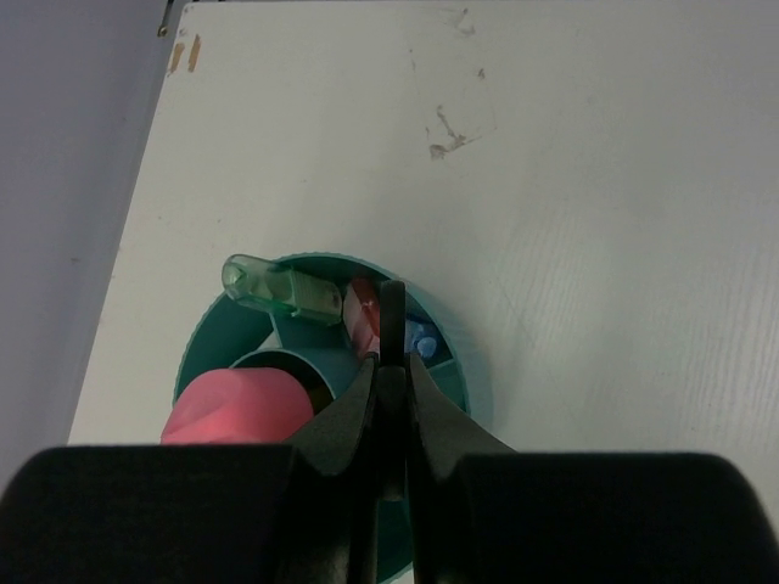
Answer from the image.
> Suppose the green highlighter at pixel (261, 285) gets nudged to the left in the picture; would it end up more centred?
no
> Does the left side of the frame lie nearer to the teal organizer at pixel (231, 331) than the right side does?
yes
